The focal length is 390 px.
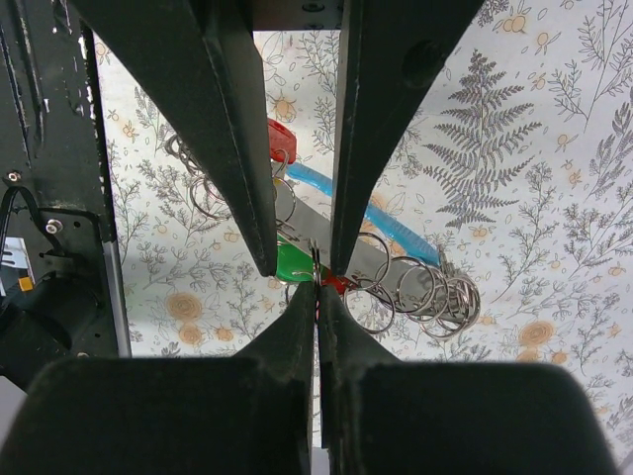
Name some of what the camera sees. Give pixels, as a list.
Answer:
- light-blue fob (381, 219)
- keyring (426, 289)

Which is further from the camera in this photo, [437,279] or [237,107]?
[437,279]

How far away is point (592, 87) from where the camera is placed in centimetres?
31.8

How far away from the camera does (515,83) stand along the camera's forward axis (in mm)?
316

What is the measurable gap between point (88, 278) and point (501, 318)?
0.449 metres

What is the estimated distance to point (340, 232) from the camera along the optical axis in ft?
0.367

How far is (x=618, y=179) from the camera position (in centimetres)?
35.8

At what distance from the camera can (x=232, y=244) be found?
1.276 ft

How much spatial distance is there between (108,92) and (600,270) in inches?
19.98

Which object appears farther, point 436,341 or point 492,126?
point 436,341

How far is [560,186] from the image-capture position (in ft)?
1.184

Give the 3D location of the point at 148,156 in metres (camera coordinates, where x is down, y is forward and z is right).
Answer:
(-0.076, 0.344, -0.153)

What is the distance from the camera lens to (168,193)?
36.1 centimetres

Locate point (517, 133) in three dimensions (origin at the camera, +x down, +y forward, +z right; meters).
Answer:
(-0.095, 0.337, 0.173)

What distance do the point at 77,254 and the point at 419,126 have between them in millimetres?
350

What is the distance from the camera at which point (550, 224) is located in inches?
14.98

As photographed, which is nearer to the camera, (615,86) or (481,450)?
(481,450)

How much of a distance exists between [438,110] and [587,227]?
0.200 meters
